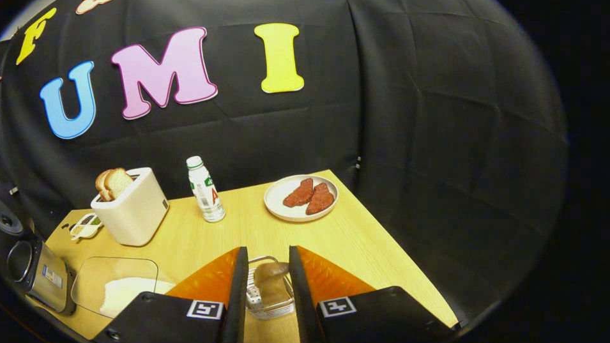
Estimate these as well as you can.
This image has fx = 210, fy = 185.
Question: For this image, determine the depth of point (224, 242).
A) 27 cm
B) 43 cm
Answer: B

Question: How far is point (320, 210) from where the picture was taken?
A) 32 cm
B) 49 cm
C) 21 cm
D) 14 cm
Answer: B

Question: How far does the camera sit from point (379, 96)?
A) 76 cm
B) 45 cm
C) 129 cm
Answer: A

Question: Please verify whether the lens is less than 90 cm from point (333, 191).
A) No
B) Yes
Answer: B

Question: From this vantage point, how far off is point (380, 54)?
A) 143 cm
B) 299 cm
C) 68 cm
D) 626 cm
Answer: C

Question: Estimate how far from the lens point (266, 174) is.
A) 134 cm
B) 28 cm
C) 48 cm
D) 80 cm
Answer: D

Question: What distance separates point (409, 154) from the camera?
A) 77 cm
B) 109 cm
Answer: A

